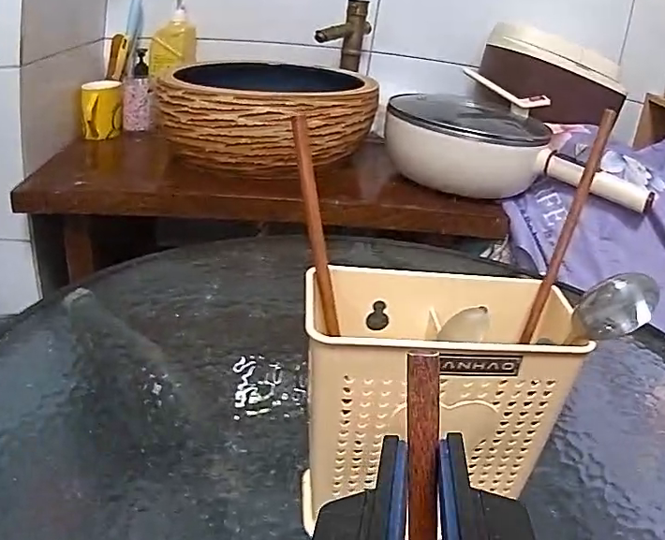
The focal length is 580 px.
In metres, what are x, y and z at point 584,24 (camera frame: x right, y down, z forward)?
(0.564, -0.585, 1.160)

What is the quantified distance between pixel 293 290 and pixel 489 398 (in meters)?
0.358

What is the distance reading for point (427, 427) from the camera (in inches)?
4.44

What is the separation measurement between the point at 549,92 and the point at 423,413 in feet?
3.346

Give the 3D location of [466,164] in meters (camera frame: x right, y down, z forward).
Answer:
(0.200, -0.162, 0.844)

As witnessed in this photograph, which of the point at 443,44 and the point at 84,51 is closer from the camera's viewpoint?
the point at 84,51

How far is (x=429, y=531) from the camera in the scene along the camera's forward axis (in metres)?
0.113

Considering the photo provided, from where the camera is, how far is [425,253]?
719 millimetres

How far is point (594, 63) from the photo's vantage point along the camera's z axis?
1014 mm

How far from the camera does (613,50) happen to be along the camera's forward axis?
46.69 inches

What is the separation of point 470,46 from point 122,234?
0.825 meters

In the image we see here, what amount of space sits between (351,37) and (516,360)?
38.17 inches

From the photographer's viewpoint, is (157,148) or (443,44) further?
(443,44)

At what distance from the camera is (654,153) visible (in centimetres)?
105.2

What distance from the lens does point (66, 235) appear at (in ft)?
2.840

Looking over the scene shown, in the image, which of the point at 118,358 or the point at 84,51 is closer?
the point at 118,358

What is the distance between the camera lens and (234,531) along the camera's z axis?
331mm

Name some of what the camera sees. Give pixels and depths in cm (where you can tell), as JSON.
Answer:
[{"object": "glass table", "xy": [81, 423]}, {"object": "sink counter", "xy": [240, 187], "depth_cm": 86.5}]
